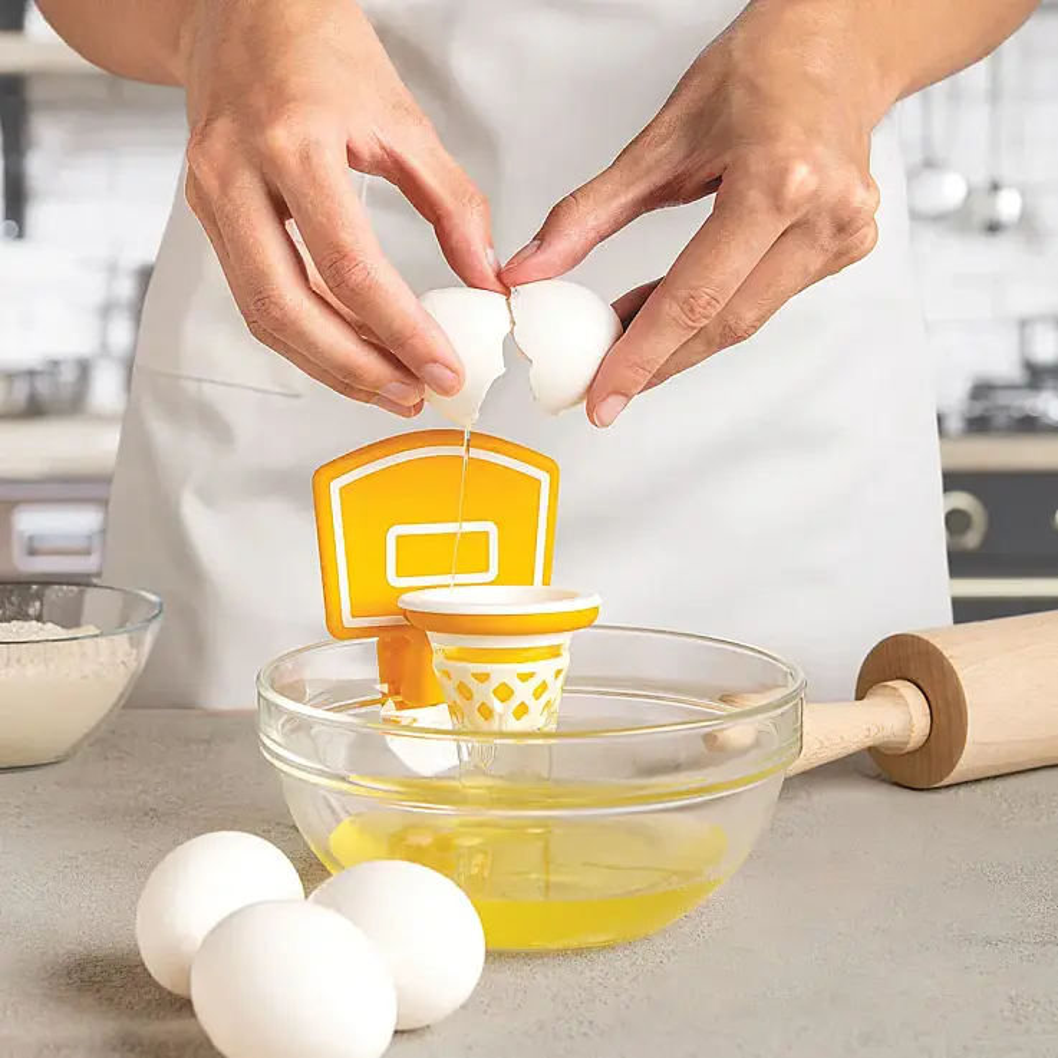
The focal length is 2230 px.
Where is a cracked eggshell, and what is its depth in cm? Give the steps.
Location: (471, 345)
Opposite edges: (467, 428), (471, 287)
Apparent size = sqrt((471 - 467)^2 + (428 - 287)^2) = 141 px
Real size: about 4.4 cm
Depth = focal length * real size / apparent size = 2230 * 4.4 / 141 = 69.6 cm
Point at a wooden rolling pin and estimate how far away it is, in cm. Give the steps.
Location: (948, 704)
Opposite edges: (718, 741), (1057, 678)
Apparent size = sqrt((1057 - 718)^2 + (741 - 678)^2) = 345 px
Real size: about 12.6 cm
Depth = focal length * real size / apparent size = 2230 * 12.6 / 345 = 81.4 cm
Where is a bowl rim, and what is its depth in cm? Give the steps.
Location: (550, 737)
Opposite edges: (257, 707), (804, 689)
Apparent size = sqrt((804 - 257)^2 + (707 - 689)^2) = 547 px
Real size: about 15.8 cm
Depth = focal length * real size / apparent size = 2230 * 15.8 / 547 = 64.4 cm
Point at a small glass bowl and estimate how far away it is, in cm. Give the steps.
Location: (547, 794)
Opposite edges: (280, 777), (780, 781)
Apparent size = sqrt((780 - 280)^2 + (781 - 777)^2) = 500 px
Real size: about 14.7 cm
Depth = focal length * real size / apparent size = 2230 * 14.7 / 500 = 65.6 cm
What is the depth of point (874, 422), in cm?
104.6
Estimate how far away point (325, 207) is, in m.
0.699
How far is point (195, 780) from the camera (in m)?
0.822
